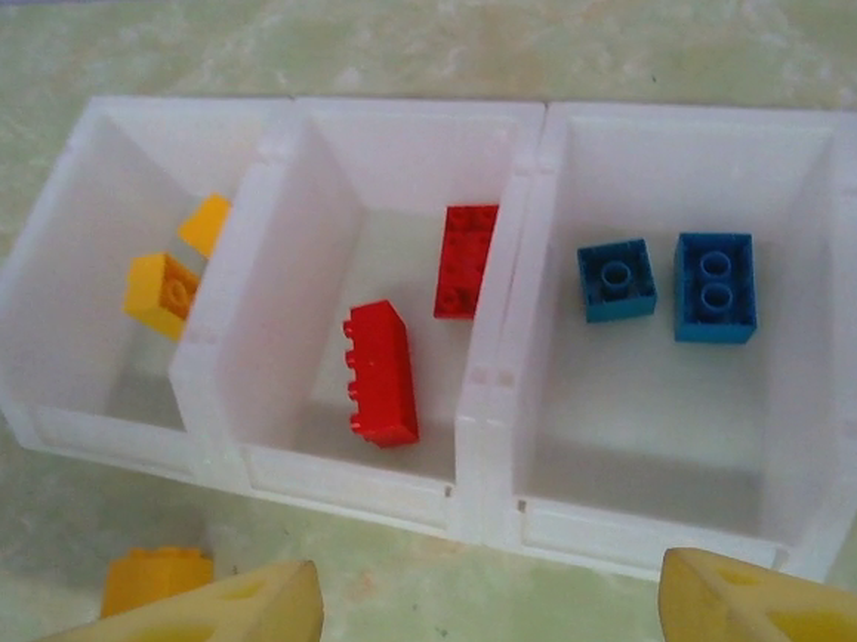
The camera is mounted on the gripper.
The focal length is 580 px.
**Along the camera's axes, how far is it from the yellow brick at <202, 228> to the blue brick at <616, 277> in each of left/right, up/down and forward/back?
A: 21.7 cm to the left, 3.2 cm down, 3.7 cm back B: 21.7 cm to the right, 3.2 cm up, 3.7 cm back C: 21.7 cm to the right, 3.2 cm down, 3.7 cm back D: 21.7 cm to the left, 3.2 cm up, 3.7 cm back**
C: 21.7 cm to the right, 3.2 cm down, 3.7 cm back

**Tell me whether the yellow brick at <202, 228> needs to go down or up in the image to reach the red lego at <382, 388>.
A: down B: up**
A: down

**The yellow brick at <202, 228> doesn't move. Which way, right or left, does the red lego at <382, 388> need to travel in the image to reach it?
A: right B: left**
B: left

